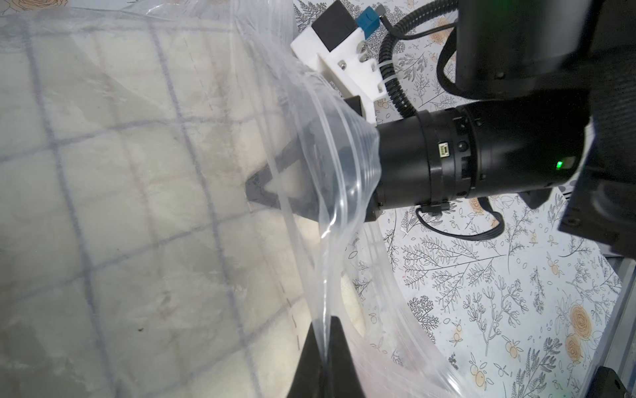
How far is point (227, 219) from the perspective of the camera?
16.2 centimetres

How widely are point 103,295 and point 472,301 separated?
1.075ft

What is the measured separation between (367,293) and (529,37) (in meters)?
0.206

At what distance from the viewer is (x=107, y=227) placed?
138 millimetres

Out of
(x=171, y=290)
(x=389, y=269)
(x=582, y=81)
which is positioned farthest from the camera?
(x=389, y=269)

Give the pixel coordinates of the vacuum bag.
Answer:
[320,262]

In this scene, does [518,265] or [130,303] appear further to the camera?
[518,265]

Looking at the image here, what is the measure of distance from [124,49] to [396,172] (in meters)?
0.209

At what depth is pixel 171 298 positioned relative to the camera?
14.1cm

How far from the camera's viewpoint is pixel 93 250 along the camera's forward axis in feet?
0.438

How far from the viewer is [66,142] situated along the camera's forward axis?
0.453ft

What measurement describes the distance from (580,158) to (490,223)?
0.692ft

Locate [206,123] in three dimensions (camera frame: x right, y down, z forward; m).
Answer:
(-0.089, -0.055, 0.172)

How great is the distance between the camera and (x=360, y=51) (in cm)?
16.6

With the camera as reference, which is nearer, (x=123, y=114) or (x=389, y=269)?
(x=123, y=114)

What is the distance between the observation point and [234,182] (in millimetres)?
170

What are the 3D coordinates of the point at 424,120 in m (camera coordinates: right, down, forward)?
(0.061, -0.044, 0.132)

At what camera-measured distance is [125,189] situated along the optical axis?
0.144m
